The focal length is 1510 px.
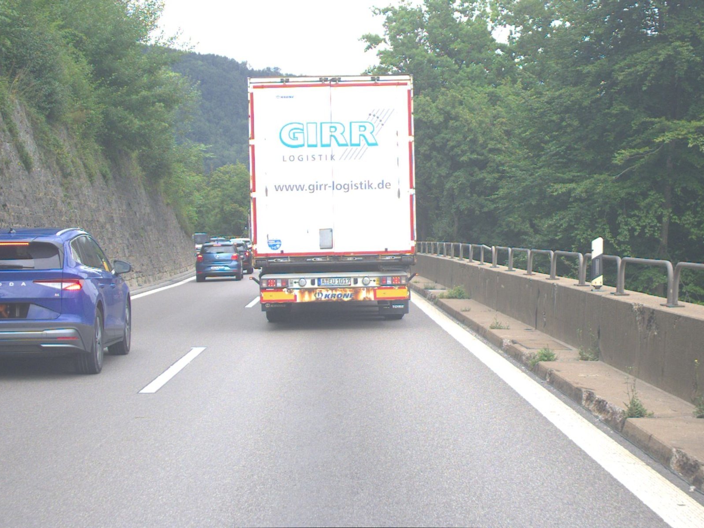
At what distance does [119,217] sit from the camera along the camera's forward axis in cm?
4643

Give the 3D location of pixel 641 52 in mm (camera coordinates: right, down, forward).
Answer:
(10508, -7623, 54741)

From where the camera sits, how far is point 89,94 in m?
45.7

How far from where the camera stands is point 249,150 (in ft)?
74.6

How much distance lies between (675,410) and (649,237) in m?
47.7

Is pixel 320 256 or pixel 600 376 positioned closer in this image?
pixel 600 376

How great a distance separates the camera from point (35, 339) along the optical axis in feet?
48.2

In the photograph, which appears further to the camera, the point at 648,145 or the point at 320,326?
the point at 648,145

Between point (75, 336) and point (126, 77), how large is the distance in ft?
118

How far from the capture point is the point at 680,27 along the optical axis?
174 feet

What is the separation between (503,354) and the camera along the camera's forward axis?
60.7 feet

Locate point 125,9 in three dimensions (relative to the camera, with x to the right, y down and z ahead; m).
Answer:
(-7.25, -8.12, 48.30)

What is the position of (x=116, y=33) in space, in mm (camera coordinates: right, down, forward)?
(-7655, -7460, 49052)

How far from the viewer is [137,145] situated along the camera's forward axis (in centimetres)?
5629

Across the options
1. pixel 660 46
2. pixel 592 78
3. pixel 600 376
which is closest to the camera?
pixel 600 376

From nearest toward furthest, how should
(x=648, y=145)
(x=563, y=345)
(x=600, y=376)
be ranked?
1. (x=600, y=376)
2. (x=563, y=345)
3. (x=648, y=145)

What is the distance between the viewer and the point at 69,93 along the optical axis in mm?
39966

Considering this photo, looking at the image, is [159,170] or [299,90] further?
[159,170]

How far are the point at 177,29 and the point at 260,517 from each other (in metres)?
44.3

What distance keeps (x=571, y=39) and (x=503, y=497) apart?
52.5 meters

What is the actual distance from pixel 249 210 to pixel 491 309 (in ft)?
18.8

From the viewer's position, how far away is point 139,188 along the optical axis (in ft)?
177

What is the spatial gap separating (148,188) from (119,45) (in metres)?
9.94
